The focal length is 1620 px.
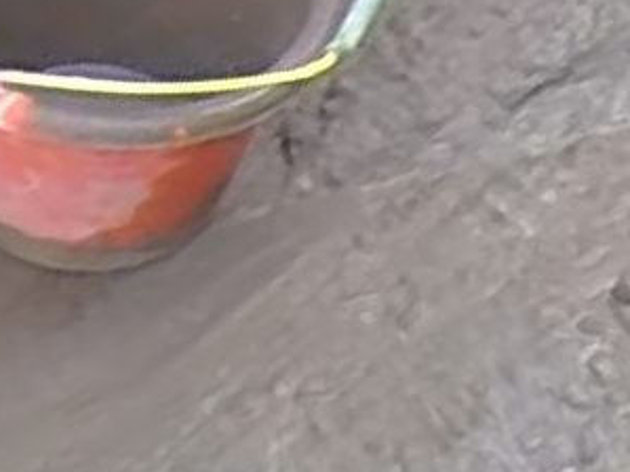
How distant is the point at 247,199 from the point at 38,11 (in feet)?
0.64

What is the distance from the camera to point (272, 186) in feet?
3.71

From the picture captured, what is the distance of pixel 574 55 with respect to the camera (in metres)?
1.26

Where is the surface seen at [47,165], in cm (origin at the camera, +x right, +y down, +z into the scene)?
(-15.5, -4.1, 93.0)

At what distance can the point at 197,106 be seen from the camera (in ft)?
2.91

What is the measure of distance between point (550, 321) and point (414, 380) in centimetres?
9.1

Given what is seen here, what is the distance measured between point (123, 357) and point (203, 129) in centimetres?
17.9

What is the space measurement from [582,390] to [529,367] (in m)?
0.03

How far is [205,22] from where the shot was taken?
109.5 centimetres

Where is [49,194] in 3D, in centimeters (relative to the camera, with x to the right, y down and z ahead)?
(-15.9, -2.4, 96.0)

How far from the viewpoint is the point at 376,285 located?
1014mm

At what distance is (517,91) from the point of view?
4.006ft

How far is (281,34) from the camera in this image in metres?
1.11

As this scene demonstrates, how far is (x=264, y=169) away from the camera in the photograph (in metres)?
1.14

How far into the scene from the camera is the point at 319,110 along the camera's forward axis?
116.4 centimetres

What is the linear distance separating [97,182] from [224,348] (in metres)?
0.13

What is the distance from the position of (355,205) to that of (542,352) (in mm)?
224

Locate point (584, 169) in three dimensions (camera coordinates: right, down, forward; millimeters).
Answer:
(181, -45, 1108)
